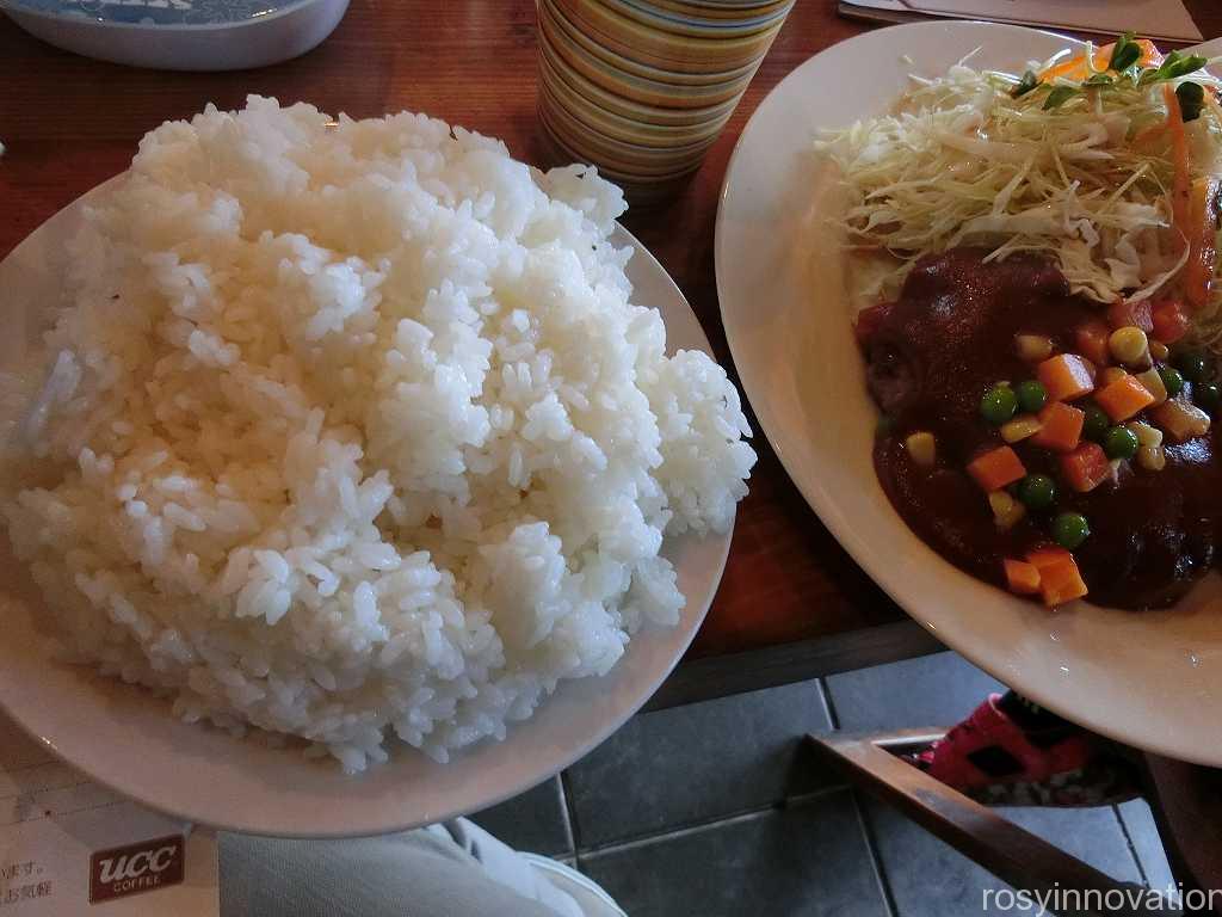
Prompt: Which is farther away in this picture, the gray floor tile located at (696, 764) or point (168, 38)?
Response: the gray floor tile located at (696, 764)

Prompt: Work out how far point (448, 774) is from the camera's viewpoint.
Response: 53.6 centimeters

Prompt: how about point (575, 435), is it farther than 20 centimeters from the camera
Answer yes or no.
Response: yes

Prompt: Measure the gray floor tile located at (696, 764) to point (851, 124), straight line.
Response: 66.8 centimeters

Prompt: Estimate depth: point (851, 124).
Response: 79.8 centimeters

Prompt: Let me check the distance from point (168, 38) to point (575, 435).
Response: 38.9 centimeters

